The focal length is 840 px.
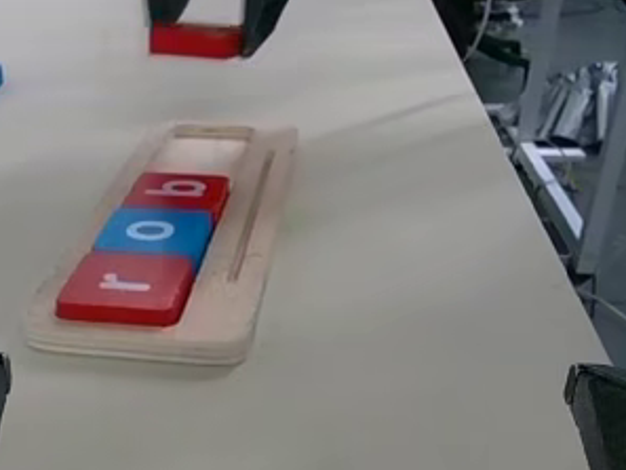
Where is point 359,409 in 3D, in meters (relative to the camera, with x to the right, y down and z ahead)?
(0.010, 0.038, 0.179)

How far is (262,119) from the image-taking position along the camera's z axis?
1.144ft

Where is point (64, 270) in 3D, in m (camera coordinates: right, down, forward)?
(-0.068, 0.010, 0.221)

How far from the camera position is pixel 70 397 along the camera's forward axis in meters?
0.180

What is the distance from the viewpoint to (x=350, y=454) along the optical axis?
0.165m

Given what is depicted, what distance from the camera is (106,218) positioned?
255mm

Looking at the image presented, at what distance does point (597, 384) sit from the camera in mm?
98

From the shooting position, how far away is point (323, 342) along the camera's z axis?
0.668 ft

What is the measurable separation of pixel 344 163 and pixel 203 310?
0.121 metres

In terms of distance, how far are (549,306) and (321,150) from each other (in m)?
0.123

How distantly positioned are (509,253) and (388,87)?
0.165 m

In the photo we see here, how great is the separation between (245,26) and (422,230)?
0.100m

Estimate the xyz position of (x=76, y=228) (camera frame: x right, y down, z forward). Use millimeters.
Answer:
(-75, -2, 260)

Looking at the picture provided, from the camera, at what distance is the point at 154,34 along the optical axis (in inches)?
12.58

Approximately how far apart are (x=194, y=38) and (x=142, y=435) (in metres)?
0.187

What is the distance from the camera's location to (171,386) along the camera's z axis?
0.185m

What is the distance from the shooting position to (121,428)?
17.0cm
